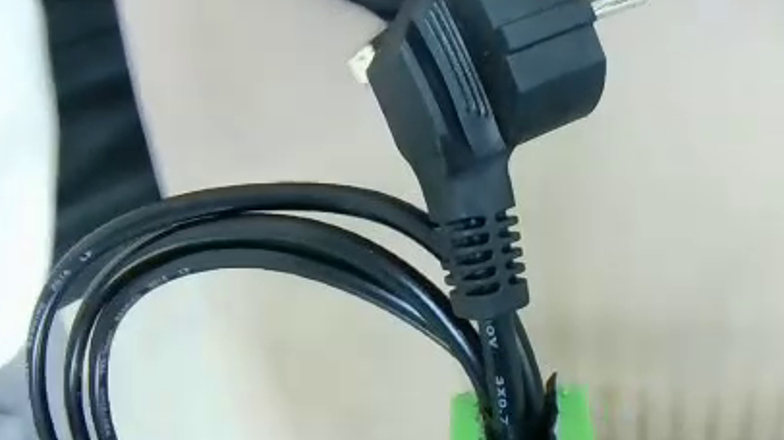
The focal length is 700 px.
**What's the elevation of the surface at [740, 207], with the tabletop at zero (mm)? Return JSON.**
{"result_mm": 0}

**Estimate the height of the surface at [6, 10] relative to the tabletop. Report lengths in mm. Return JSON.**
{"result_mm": 38}

